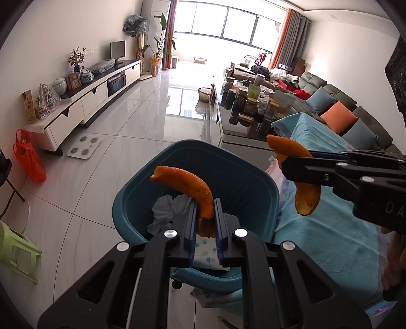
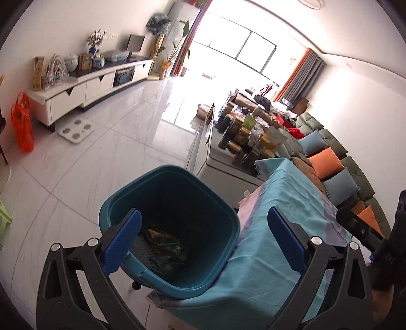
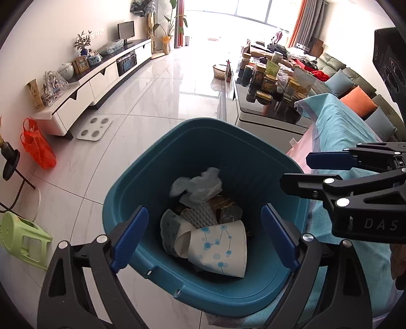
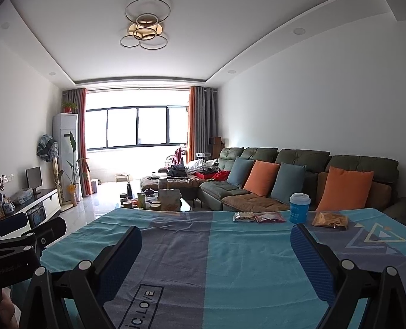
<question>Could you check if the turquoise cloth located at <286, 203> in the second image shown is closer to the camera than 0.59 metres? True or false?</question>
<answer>true</answer>
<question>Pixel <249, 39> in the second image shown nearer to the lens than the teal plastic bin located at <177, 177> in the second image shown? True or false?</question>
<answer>false</answer>
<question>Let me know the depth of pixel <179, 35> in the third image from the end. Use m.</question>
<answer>approximately 2.27 metres</answer>
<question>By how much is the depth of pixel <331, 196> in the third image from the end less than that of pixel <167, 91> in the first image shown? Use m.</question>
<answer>0.89 metres</answer>
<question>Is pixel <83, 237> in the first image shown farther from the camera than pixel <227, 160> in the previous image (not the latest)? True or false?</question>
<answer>true</answer>
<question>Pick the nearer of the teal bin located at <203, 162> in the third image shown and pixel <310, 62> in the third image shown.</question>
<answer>the teal bin located at <203, 162> in the third image shown</answer>
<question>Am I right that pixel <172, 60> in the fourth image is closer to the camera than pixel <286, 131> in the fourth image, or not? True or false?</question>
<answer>false</answer>
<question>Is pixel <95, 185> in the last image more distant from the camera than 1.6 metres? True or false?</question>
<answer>true</answer>
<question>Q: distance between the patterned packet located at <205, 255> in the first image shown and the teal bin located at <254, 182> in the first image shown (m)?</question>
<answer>approximately 0.15 metres</answer>
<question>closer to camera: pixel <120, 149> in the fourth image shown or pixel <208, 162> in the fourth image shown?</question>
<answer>pixel <208, 162> in the fourth image shown</answer>
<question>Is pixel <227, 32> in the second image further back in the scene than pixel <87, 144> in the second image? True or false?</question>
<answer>true</answer>
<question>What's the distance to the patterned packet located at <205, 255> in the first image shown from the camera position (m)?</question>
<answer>approximately 0.21 metres</answer>
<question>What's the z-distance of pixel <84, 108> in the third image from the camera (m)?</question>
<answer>approximately 1.05 metres</answer>
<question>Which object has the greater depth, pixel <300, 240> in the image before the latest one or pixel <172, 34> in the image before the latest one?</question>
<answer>pixel <172, 34> in the image before the latest one</answer>
